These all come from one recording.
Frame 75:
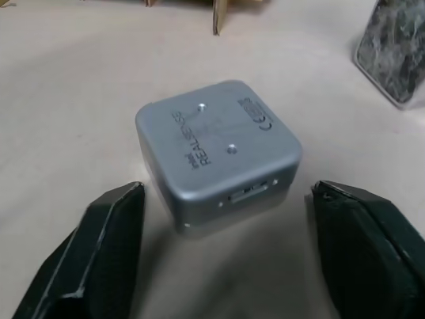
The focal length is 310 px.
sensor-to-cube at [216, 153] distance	9.1 centimetres
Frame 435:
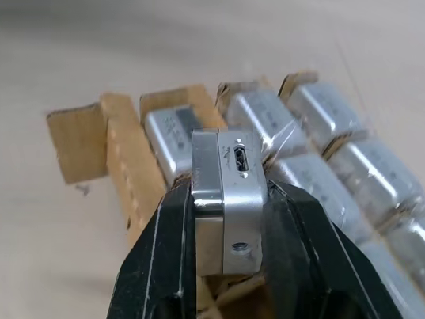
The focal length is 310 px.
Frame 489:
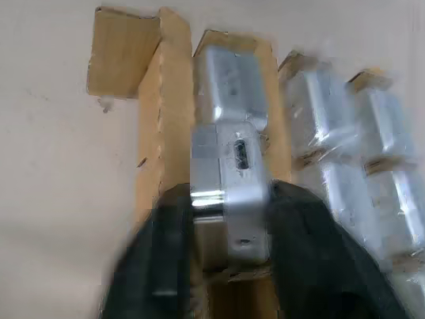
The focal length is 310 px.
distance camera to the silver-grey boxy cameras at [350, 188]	12.9 centimetres
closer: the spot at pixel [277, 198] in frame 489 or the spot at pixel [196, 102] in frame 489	the spot at pixel [277, 198] in frame 489
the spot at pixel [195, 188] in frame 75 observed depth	8.2 centimetres
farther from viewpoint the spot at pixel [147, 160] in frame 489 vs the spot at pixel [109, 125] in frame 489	the spot at pixel [109, 125] in frame 489
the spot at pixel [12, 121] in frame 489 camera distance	13.9 centimetres
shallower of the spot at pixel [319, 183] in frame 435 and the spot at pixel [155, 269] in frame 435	the spot at pixel [155, 269] in frame 435
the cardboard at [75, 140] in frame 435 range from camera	15.1 centimetres
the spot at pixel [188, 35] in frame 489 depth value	14.3 centimetres
